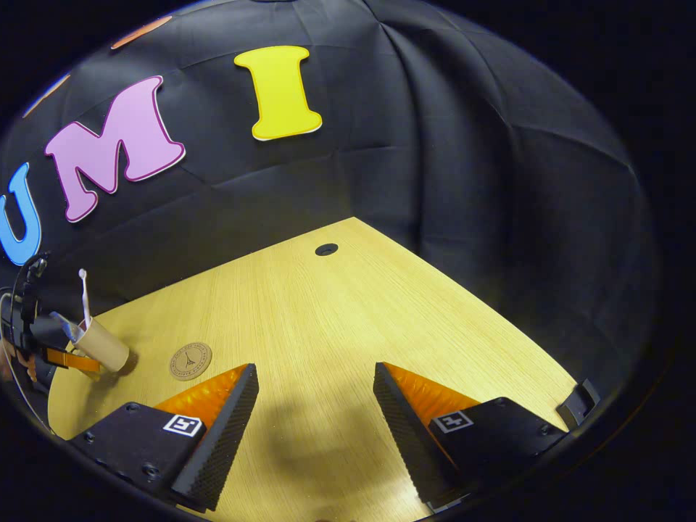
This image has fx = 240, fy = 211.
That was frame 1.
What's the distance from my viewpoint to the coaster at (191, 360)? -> 26.3 cm
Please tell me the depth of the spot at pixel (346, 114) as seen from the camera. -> 43.8 cm
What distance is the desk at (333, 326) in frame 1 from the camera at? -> 30.6 cm
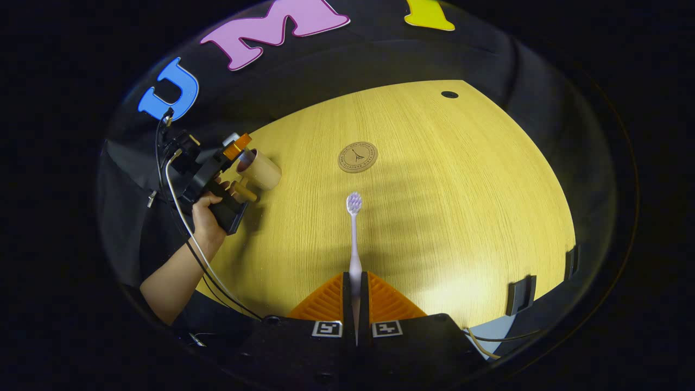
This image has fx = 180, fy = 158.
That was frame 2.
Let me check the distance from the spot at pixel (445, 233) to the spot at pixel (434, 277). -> 7.9 cm
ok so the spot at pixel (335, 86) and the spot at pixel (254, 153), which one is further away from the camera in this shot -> the spot at pixel (335, 86)
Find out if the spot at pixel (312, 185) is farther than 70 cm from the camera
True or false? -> false
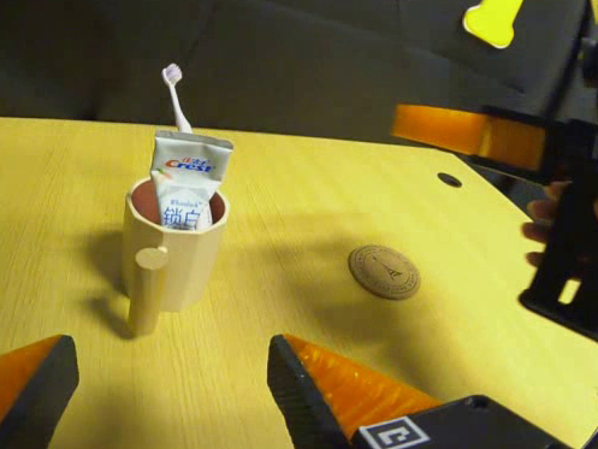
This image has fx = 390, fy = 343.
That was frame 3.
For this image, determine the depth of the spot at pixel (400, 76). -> 60.1 cm
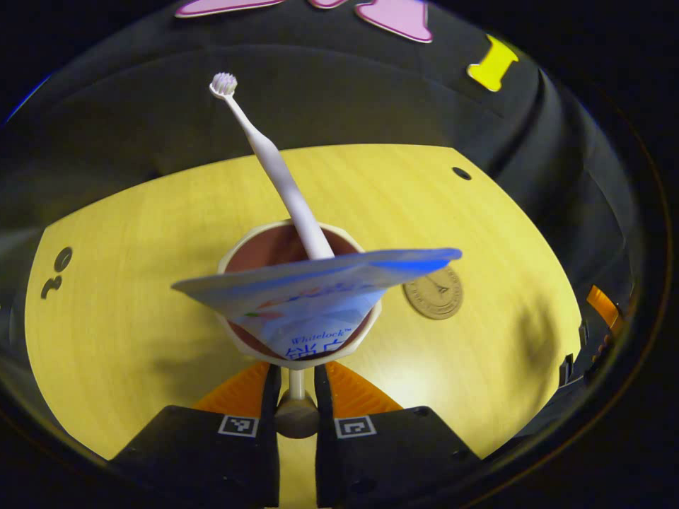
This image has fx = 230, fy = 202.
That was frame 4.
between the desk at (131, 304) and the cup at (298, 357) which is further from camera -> the desk
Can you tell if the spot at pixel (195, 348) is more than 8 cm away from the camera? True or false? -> true
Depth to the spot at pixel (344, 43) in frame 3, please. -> 51.6 cm
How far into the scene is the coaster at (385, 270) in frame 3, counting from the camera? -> 42.6 cm
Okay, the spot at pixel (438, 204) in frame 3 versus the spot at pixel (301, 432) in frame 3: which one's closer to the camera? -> the spot at pixel (301, 432) in frame 3
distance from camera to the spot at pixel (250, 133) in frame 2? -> 63.0 cm
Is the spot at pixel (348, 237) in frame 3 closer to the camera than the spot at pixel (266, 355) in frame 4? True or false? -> false
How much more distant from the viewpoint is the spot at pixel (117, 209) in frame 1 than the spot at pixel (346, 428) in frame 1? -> 14.2 cm
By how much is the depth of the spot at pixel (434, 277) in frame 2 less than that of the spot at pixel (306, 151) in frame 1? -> 25.1 cm
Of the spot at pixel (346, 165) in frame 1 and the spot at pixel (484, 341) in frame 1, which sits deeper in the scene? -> the spot at pixel (346, 165) in frame 1
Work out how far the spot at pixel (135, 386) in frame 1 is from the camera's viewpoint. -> 19.9 cm
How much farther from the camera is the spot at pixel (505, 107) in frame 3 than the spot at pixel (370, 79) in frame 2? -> 31.7 cm
